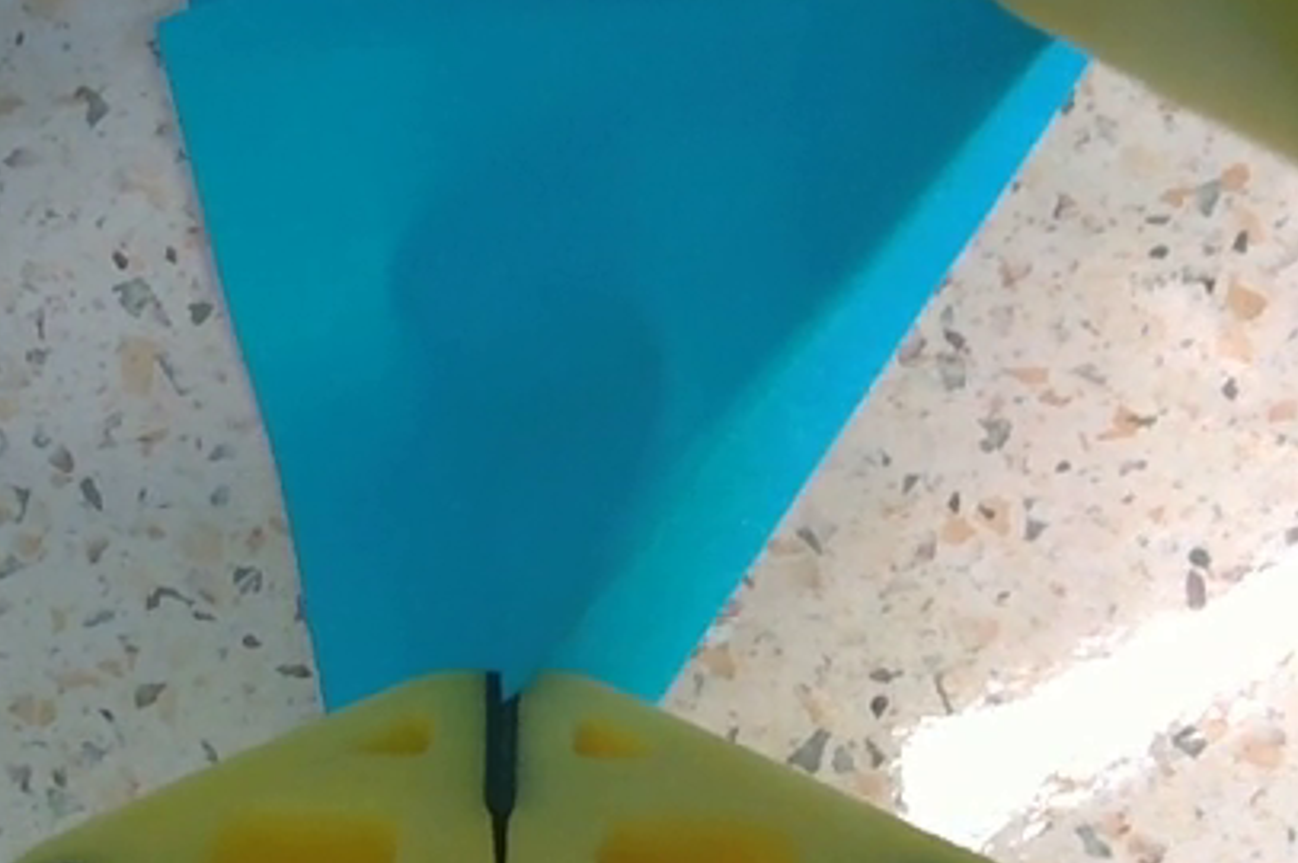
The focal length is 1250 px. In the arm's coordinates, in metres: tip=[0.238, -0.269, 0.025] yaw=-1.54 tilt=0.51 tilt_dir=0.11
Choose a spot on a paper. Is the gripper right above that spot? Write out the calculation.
Paper: pixel (554, 257)
Spot straight below the gripper: (512, 682)
Gap right in the image ~ 0.004 m
Gap up in the image ~ 0.037 m
Image right, in the arm's axes = (cos(yaw), sin(yaw)) = (cos(-1.54), sin(-1.54)) = (0.031, -1.000)
Image up, in the arm's axes = (-sin(yaw), cos(yaw)) = (1.000, 0.031)
Move = gap right * image right + gap up * image up = 0.004 * (0.031, -1.000) + 0.037 * (1.000, 0.031) = (0.037, -0.003) m
Goal = tip + move = (0.238, -0.269) + (0.037, -0.003) = (0.275, -0.272) m
Length of the move = sqrt(0.037**2 + (-0.003)**2) = 0.037 m
Lined up (within 0.02 m)? 0.037 >= 0.02, so no
